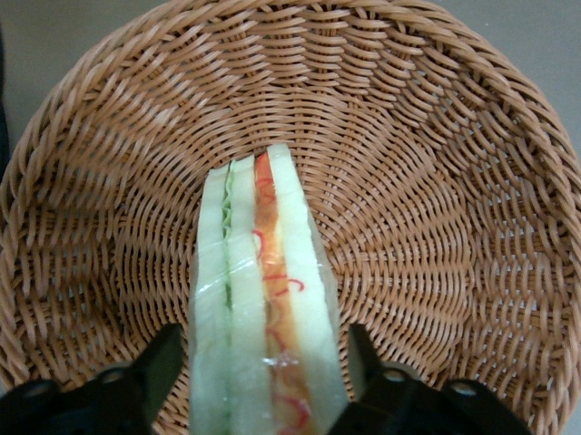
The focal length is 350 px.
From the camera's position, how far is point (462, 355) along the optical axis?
207mm

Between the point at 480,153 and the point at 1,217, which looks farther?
the point at 480,153

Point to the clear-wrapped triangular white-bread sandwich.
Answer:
(263,308)

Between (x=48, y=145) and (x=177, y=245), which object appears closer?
(x=48, y=145)

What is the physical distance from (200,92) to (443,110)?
0.440 ft

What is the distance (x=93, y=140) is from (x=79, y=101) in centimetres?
2.1

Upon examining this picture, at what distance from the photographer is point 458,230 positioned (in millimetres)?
206

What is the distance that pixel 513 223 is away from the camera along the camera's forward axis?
0.188 m

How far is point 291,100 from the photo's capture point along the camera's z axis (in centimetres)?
20.5

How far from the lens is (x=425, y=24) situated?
162 mm

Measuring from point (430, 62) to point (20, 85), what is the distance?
24.1 cm

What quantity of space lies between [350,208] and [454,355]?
0.109 meters

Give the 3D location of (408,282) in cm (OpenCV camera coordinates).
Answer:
(6.8, 3.5, 20.6)

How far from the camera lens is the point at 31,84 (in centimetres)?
21.7

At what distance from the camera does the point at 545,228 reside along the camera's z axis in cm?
17.5

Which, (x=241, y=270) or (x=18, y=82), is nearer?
(x=241, y=270)

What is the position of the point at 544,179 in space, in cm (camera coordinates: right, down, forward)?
(12.3, -2.1, 17.1)

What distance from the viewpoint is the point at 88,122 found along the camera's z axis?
17.3 cm
